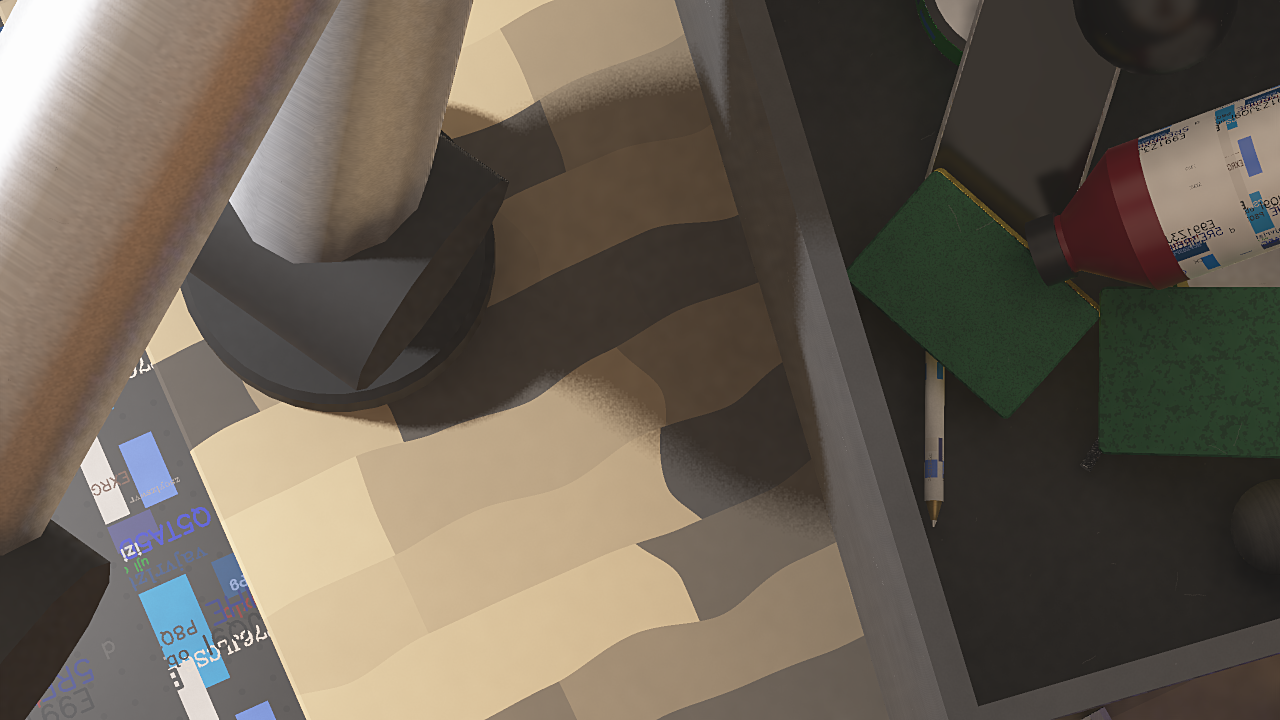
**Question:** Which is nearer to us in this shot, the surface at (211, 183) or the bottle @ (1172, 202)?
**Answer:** The surface at (211, 183)

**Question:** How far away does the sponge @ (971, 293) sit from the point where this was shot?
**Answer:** 1.54 m

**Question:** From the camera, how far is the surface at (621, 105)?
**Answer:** 1.60 m

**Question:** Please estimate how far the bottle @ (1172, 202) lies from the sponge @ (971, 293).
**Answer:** 0.11 m

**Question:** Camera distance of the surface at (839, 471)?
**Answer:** 1.48 m

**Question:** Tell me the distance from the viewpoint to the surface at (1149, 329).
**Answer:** 1.54 m

